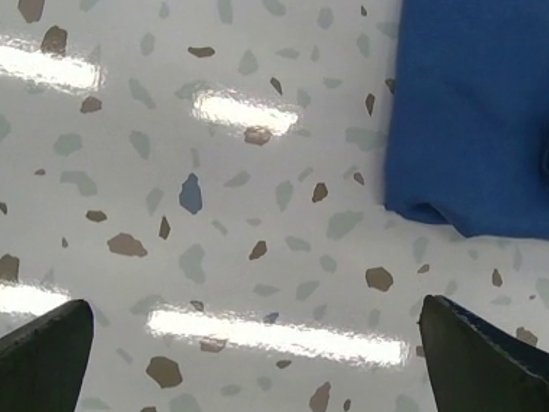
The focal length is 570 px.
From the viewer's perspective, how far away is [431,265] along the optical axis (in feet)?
1.137

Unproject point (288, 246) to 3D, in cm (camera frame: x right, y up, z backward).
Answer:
(0.8, -2.3, -32.5)

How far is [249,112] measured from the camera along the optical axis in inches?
12.39

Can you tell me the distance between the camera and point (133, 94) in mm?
300

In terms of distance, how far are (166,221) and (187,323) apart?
5.8cm

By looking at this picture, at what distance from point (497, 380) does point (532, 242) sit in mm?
292

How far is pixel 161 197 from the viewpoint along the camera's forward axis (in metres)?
0.306

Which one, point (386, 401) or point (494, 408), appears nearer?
point (494, 408)

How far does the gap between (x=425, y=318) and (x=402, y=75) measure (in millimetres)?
205

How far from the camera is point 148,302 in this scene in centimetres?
30.8

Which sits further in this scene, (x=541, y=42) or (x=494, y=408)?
(x=541, y=42)

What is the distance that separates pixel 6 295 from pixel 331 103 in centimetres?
20.3

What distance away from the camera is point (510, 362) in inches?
3.79

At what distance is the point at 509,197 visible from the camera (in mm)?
312

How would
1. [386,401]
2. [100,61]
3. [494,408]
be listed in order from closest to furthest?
[494,408], [100,61], [386,401]

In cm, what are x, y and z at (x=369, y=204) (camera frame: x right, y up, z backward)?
(5.6, 0.1, -33.4)

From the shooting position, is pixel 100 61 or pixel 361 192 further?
pixel 361 192

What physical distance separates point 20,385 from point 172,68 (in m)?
0.224

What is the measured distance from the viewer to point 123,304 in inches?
12.01

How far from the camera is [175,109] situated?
30.5cm

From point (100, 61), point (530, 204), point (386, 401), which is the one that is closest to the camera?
point (100, 61)

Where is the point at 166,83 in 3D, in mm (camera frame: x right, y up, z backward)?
(-57, 66, -303)

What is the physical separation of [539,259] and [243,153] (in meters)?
0.208
